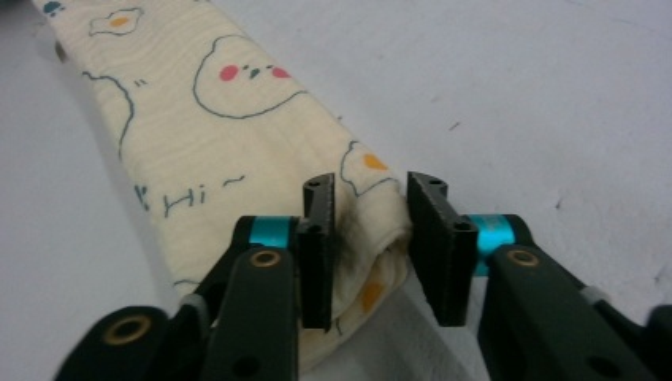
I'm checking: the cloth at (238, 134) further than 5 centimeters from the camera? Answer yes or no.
yes

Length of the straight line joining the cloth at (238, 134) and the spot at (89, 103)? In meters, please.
0.122

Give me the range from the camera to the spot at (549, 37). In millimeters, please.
133

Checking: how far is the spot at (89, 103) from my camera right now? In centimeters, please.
18.9

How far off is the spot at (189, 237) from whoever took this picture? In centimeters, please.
10.6

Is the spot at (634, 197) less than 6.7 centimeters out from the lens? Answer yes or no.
no

